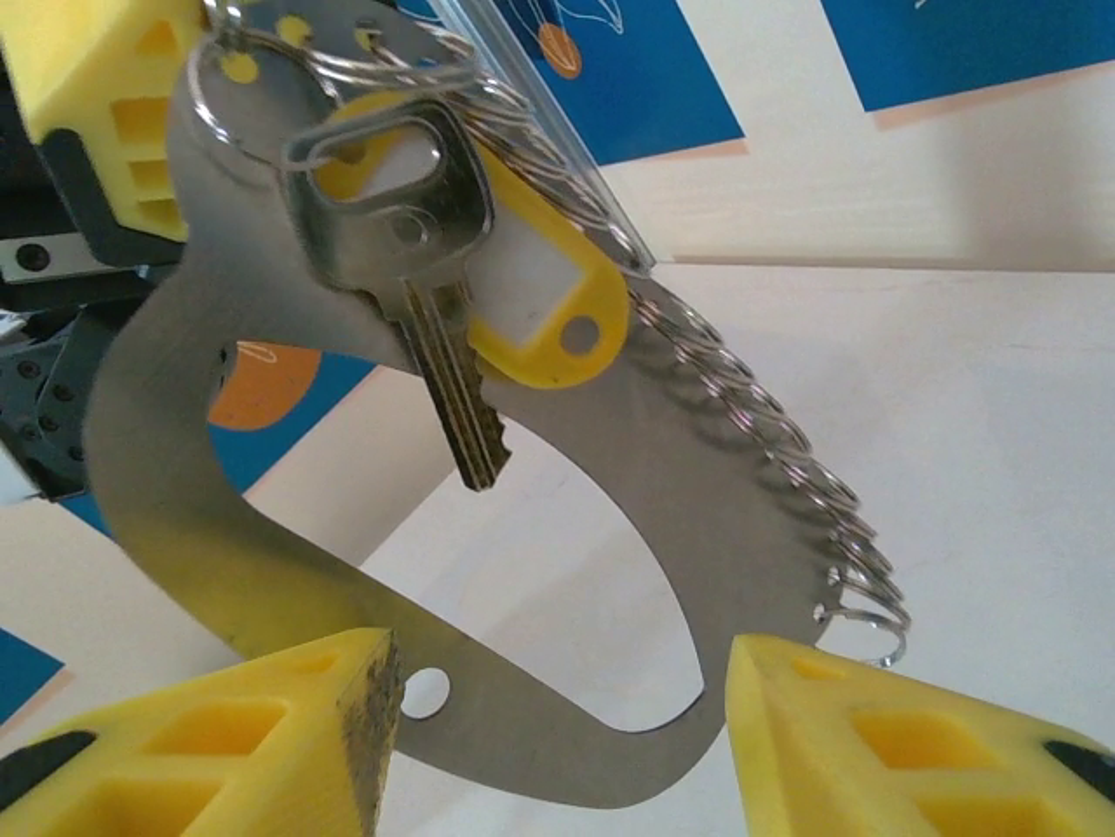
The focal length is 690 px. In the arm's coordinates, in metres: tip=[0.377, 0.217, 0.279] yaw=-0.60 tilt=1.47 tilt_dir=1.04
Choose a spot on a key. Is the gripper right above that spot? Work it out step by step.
Key: pixel (418, 262)
Spot straight below the gripper: below the image
Error right in the image: about 0.011 m
Error up in the image: about 0.025 m
Image right, in the arm's axes = (cos(yaw), sin(yaw)) = (cos(-0.60), sin(-0.60)) = (0.825, -0.565)
Image up, in the arm's axes = (-sin(yaw), cos(yaw)) = (0.565, 0.825)
Move = error right * image right + error up * image up = 0.011 * (0.825, -0.565) + 0.025 * (0.565, 0.825) = (0.023, 0.014) m
New position = tip + move = (0.377, 0.217) + (0.023, 0.014) = (0.400, 0.231) m
Length of the move = sqrt(0.023^2 + 0.014^2) = 0.027 m
Lined up (within 0.02 m)? 0.027 >= 0.02, so no
